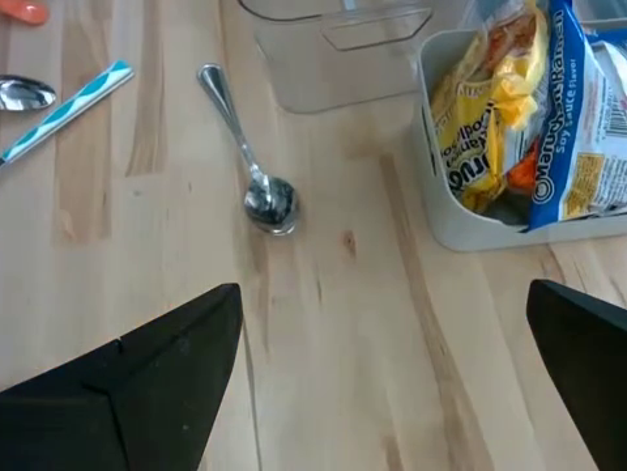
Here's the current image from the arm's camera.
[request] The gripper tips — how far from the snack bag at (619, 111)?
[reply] 19.2 cm
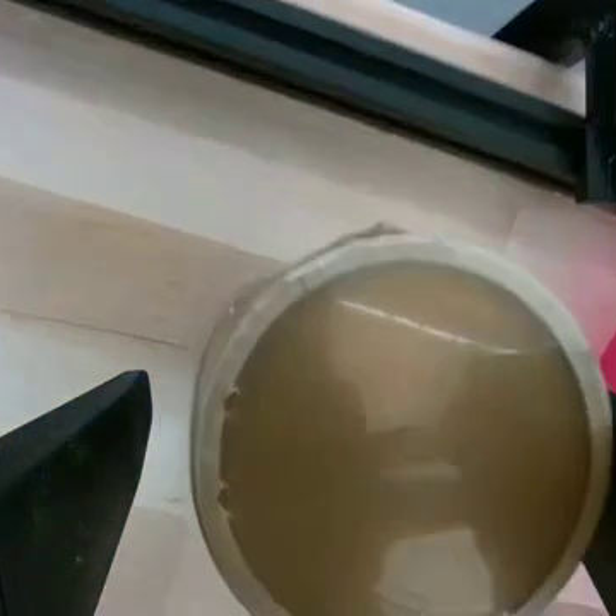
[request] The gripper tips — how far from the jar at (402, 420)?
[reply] 3.6 cm
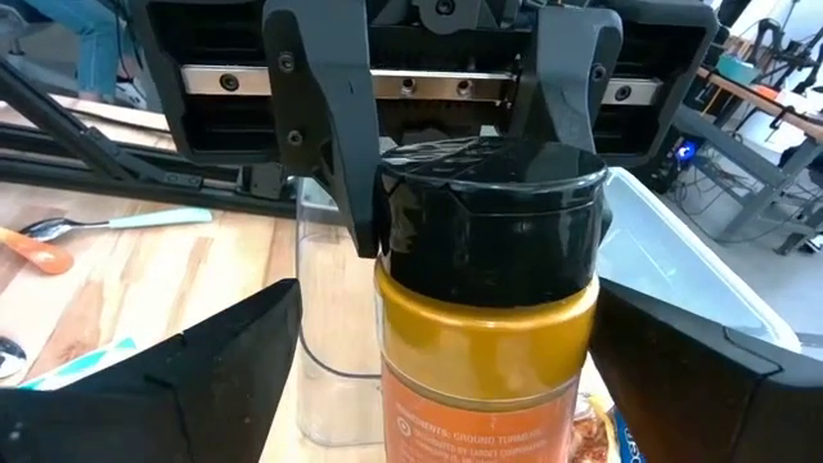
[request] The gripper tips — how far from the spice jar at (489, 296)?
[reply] 3.8 cm
